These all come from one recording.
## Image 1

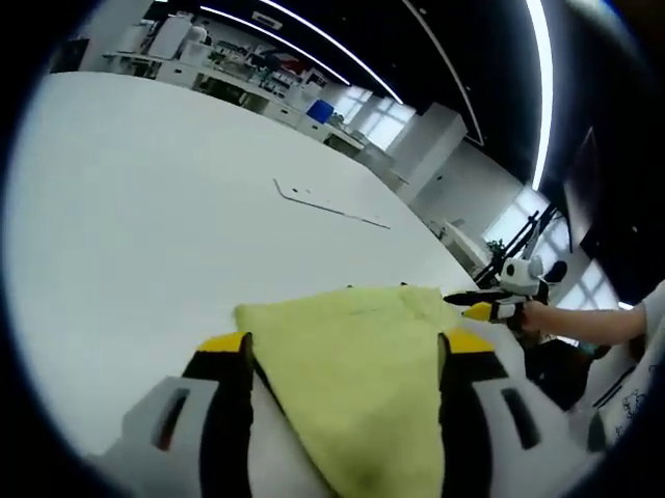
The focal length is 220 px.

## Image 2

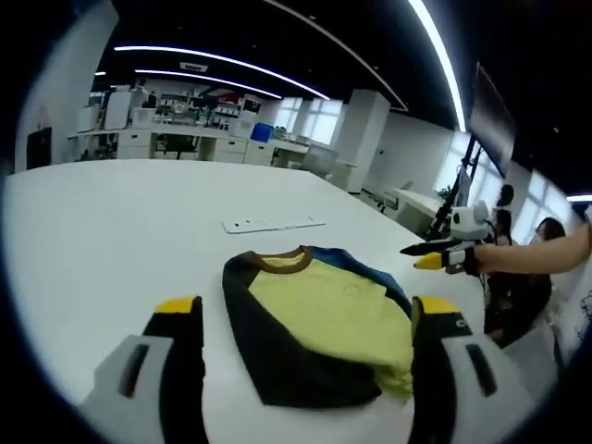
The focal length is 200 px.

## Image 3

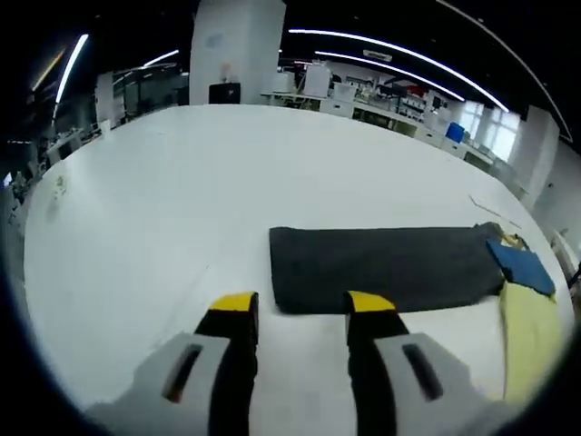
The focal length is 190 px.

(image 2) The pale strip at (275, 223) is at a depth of 495 mm.
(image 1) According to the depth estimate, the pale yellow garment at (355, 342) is 179 mm from the camera.
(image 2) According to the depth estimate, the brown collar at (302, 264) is 368 mm from the camera.
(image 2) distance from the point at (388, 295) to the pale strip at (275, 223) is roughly 318 mm
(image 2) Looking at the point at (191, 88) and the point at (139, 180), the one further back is the point at (191, 88).
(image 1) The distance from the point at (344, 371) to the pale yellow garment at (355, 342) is 34 mm.
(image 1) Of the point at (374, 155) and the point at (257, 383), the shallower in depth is the point at (257, 383).
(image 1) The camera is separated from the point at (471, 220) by 4352 mm.
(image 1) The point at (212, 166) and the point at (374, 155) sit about 2600 mm from each other.
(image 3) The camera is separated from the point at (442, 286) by 150 mm.
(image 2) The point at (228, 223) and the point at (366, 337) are 363 mm apart.
